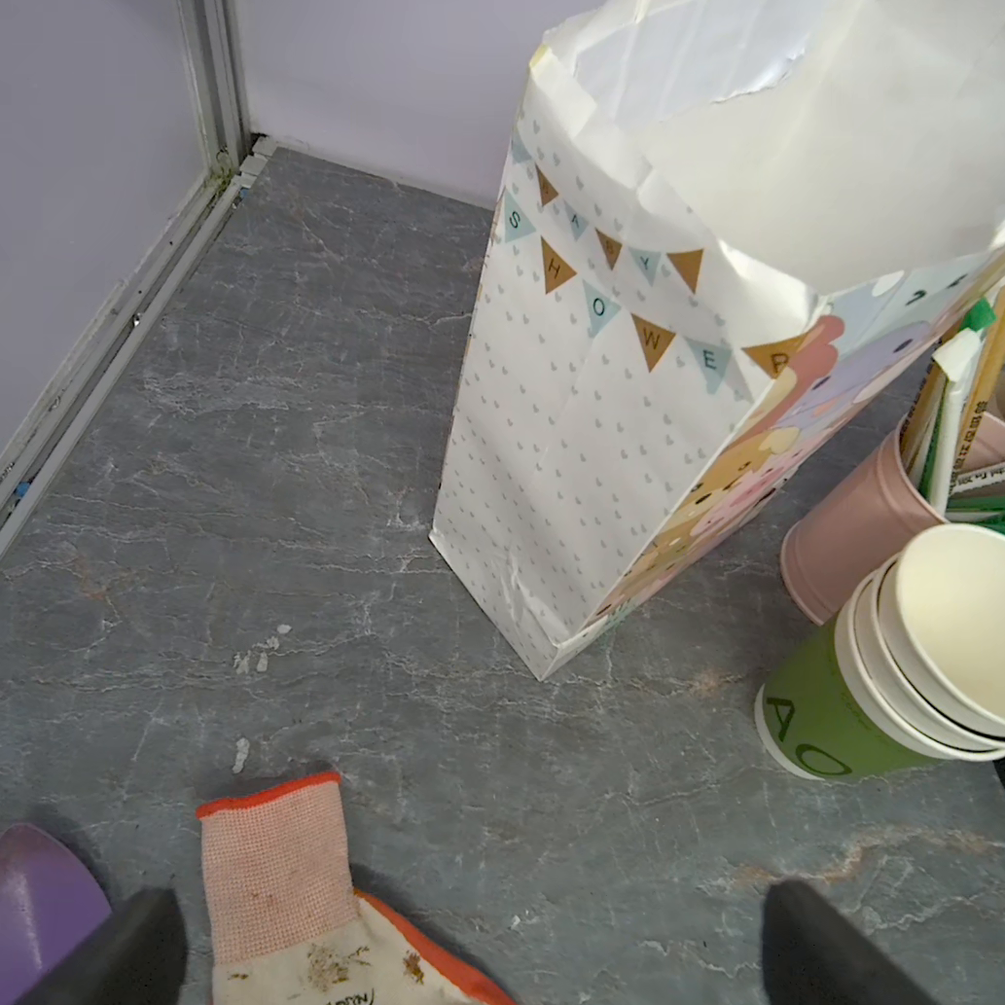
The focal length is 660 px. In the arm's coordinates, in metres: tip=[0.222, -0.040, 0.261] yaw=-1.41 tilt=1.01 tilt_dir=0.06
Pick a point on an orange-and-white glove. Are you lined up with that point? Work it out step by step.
Orange-and-white glove: at (334, 980)
Going straight down, the gripper lands at: (374, 954)
Gap right in the image ≈ -0.017 m
Gap up in the image ≈ -0.009 m
Image right, in the arm's axes = (cos(yaw), sin(yaw)) = (cos(-1.41), sin(-1.41)) = (0.160, -0.987)
Image up, in the arm's axes = (-sin(yaw), cos(yaw)) = (0.987, 0.160)
Move = gap right × image right + gap up × image up = -0.017 × (0.160, -0.987) + (-0.009) × (0.987, 0.160) = (-0.012, 0.015) m
Target = tip + move = (0.222, -0.040) + (-0.012, 0.015) = (0.210, -0.025) m
Distance to move = √((-0.012)² + 0.015²) = 0.019 m
Lined up (within 0.02 m)? 0.019 < 0.02, so yes
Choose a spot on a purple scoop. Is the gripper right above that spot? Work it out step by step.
Purple scoop: at (35, 907)
Going straight down, the gripper lands at: (374, 954)
Gap right in the image ≈ -0.151 m
Gap up in the image ≈ 0.017 m
Image right, in the arm's axes = (cos(yaw), sin(yaw)) = (cos(-1.41), sin(-1.41)) = (0.160, -0.987)
Image up, in the arm's axes = (-sin(yaw), cos(yaw)) = (0.987, 0.160)
Move = gap right × image right + gap up × image up = -0.151 × (0.160, -0.987) + 0.017 × (0.987, 0.160) = (-0.007, 0.152) m
Target = tip + move = (0.222, -0.040) + (-0.007, 0.152) = (0.215, 0.112) m
Distance to move = √((-0.007)² + 0.152²) = 0.152 m
Lined up (within 0.02 m)? 0.152 ≥ 0.02, so no
